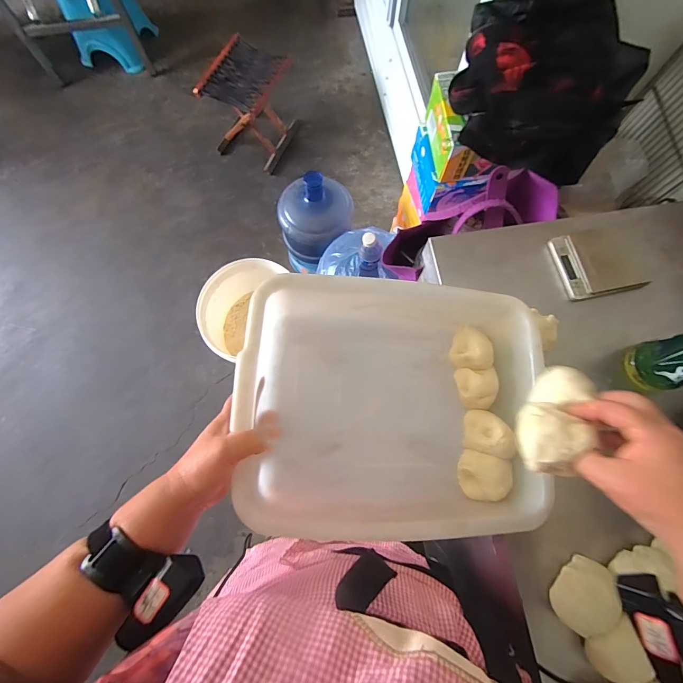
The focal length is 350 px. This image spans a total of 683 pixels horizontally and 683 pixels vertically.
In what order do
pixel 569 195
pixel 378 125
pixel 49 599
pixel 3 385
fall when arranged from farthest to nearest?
pixel 378 125 → pixel 3 385 → pixel 569 195 → pixel 49 599

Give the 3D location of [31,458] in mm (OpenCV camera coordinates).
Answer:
(-1114, 419, 1272)

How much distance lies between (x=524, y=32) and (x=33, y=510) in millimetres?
2002

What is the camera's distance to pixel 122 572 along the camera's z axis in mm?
291

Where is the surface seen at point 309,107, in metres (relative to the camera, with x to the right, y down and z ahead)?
(-0.148, -1.082, 1.633)

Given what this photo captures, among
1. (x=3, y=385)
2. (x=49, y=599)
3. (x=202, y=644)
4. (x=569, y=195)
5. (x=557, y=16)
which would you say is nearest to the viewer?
(x=202, y=644)

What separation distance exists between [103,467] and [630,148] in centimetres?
181.0

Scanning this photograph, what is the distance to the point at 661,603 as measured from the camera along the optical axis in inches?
10.90

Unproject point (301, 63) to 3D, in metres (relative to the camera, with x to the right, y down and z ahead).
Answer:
(-0.191, -1.335, 1.697)

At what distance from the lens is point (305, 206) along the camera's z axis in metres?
1.066

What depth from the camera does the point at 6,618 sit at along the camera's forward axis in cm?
26.4

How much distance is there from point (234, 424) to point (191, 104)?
1907 millimetres

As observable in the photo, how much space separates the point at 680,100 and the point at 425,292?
101.3cm

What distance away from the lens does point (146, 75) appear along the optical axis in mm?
1713

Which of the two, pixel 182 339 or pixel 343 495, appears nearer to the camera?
pixel 343 495

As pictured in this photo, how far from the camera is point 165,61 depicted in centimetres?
179.2

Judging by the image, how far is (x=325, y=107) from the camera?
164.6cm

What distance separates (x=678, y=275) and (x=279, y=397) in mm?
638

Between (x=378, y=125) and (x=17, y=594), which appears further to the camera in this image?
(x=378, y=125)

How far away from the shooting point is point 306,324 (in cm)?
45.4

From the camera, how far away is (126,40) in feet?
5.361

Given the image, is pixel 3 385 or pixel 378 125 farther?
pixel 378 125

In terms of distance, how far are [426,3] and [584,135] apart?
0.878 metres
